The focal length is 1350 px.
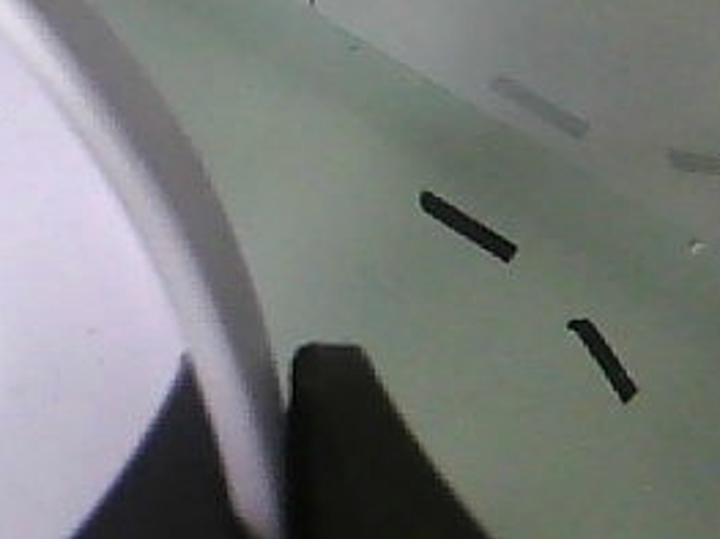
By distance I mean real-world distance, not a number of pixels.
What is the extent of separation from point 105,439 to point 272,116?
1.06m

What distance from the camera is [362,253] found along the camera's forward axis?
1190 mm

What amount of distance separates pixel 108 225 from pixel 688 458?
3.639ft

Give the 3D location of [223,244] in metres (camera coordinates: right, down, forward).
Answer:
(-0.011, -0.002, 0.104)

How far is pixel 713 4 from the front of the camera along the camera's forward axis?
707mm

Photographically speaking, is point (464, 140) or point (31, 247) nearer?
point (31, 247)

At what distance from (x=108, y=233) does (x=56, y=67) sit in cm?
4.8

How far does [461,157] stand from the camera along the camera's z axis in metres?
1.21

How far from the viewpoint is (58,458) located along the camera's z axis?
153 millimetres

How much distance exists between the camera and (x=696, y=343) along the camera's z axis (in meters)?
1.21

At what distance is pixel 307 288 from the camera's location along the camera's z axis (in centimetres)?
118.3

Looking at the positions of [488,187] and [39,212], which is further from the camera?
[488,187]

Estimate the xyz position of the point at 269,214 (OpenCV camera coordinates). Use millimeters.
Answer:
(-80, -47, 1188)

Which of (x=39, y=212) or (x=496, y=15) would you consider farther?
(x=496, y=15)

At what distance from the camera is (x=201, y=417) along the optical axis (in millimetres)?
102

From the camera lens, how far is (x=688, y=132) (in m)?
0.91

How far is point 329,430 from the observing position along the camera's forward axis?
0.331 feet

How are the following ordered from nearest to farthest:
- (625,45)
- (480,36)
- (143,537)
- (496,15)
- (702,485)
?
(143,537) → (625,45) → (496,15) → (480,36) → (702,485)

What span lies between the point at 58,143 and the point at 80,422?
0.03 metres

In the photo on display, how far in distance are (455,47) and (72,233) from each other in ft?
2.95

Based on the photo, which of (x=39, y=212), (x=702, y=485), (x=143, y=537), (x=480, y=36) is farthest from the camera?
(x=702, y=485)

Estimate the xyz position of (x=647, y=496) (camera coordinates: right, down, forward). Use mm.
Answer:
(238, 187, 1186)

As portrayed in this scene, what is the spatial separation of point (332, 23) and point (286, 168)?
0.456 feet
